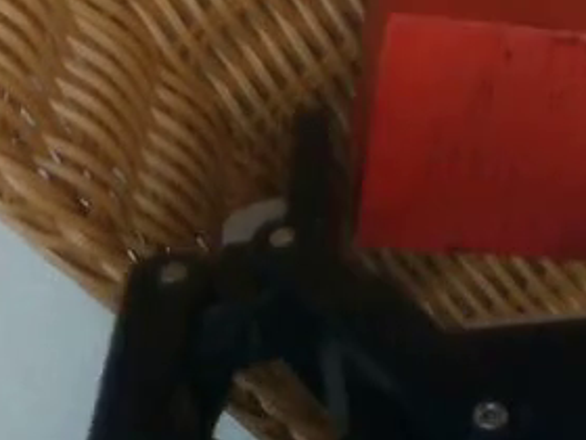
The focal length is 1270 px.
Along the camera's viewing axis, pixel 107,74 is 27 cm out.
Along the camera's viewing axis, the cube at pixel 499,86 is 23 cm out.
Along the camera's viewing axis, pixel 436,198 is 24 cm out.
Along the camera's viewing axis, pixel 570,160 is 24 cm out.
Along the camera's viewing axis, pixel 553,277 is 32 cm out.
